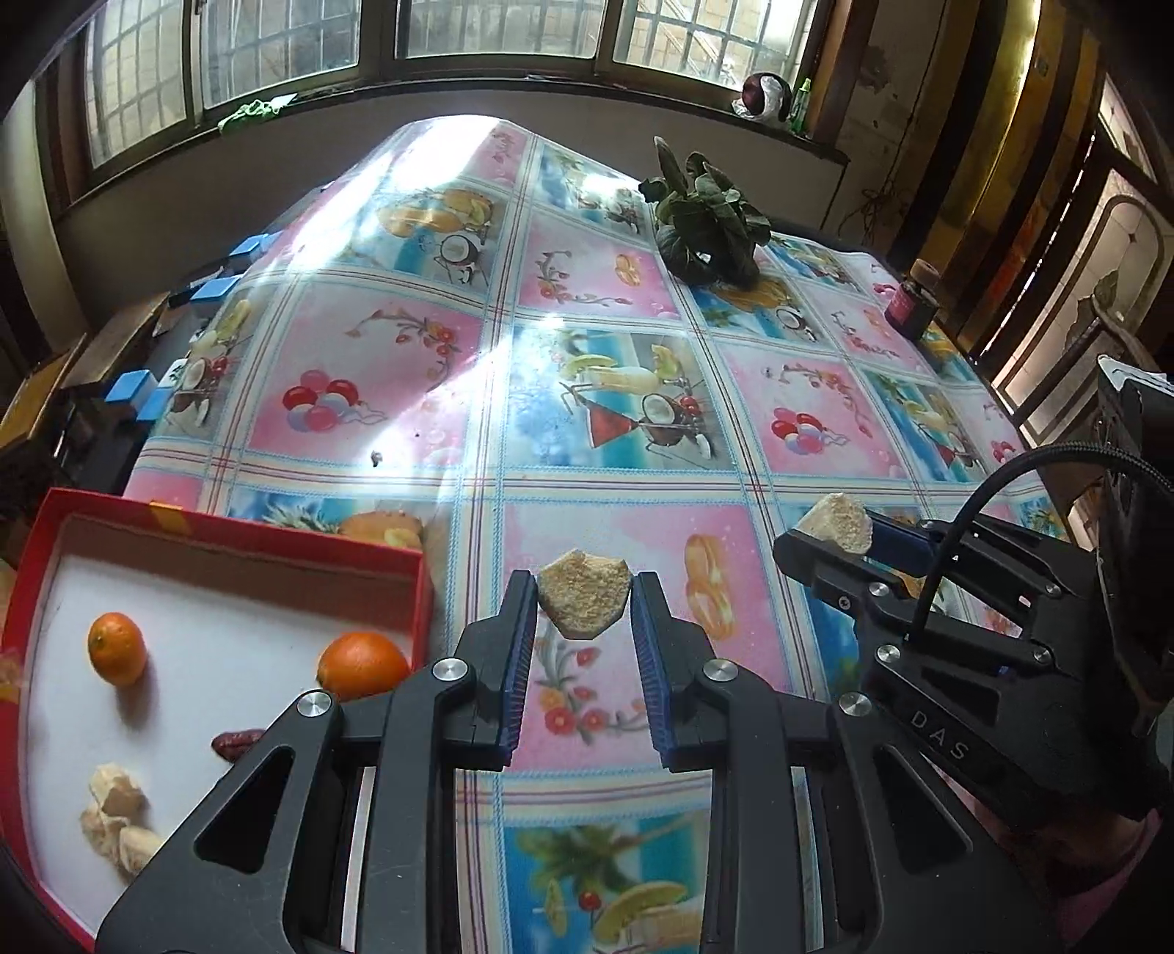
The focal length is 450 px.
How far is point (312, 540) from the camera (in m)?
0.157
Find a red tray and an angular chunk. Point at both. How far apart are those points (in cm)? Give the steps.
Red tray: at (310, 552), depth: about 16.3 cm
Angular chunk: at (585, 602), depth: about 11.3 cm
Gap in the image plane: about 11.4 cm
Depth gap = 16.3 - 11.3 = 5.0 cm
Total distance = sqrt(gap in the image plane^2 + depth gap^2) = sqrt(11.4^2 + 5.0^2) = 12.4 cm
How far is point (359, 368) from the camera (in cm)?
24.1
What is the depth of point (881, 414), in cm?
30.7
